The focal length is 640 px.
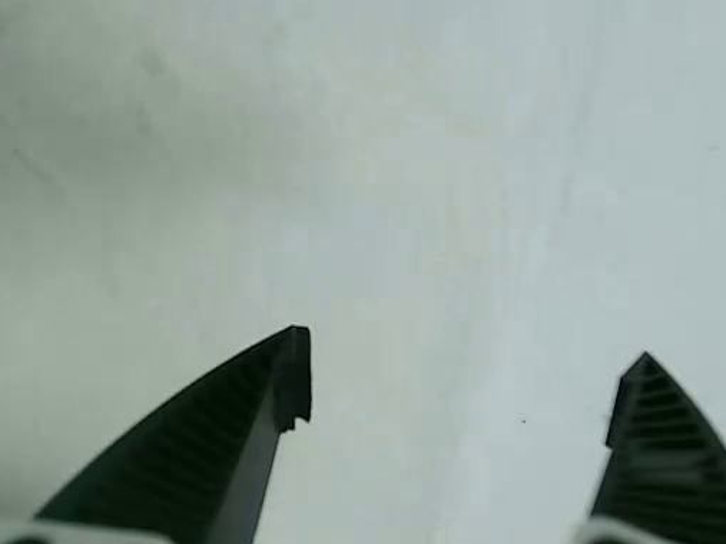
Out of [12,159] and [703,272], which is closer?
[12,159]

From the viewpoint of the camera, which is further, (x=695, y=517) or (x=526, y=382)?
(x=526, y=382)

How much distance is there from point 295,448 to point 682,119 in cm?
18.2

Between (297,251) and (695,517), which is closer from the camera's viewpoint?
(695,517)

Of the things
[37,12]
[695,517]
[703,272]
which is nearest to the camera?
[695,517]

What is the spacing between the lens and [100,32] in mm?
206

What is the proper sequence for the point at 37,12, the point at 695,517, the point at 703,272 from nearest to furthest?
1. the point at 695,517
2. the point at 37,12
3. the point at 703,272

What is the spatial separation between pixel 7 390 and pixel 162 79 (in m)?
0.113

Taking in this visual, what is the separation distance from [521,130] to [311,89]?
7.6cm

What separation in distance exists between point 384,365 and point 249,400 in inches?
4.76

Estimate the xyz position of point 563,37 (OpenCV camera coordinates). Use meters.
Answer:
(0.071, -0.083, 0.229)

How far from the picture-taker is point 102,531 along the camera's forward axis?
0.255 feet

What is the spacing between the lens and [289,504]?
0.734 feet

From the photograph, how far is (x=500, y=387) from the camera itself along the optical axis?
0.232 m

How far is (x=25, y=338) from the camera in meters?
0.208

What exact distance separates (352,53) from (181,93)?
0.194 feet

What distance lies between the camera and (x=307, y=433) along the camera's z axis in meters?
0.223

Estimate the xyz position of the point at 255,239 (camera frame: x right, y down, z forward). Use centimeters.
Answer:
(-3.6, -1.1, 21.7)

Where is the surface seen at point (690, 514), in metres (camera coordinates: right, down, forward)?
(0.042, 0.031, 0.084)

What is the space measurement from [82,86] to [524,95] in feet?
0.491

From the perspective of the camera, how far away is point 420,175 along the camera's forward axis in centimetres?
22.4

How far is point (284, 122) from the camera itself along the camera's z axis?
0.708 ft

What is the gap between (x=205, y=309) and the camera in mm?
216
